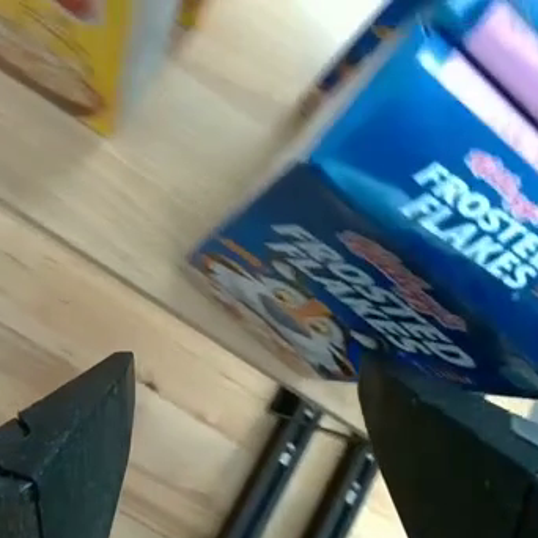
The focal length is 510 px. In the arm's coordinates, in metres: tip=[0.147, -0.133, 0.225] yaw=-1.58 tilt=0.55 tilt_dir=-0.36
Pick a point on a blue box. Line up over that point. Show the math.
Blue box: pixel (447, 260)
Going straight down, the gripper lands at: (147, 365)
Gap right in the picture ≈ 0.029 m
Gap up in the picture ≈ 0.020 m
Picture right, in the arm's axes = (cos(yaw), sin(yaw)) = (cos(-1.58), sin(-1.58)) = (-0.009, -1.000)
Picture up, in the arm's axes = (-sin(yaw), cos(yaw)) = (1.000, -0.009)
Move = gap right × picture right + gap up × picture up = 0.029 × (-0.009, -1.000) + 0.020 × (1.000, -0.009) = (0.020, -0.029) m
Goal = tip + move = (0.147, -0.133) + (0.020, -0.029) = (0.167, -0.162) m
Distance to move = √(0.020² + (-0.029)²) = 0.035 m
Lined up before the move (within 0.02 m)? 0.035 ≥ 0.02, so no
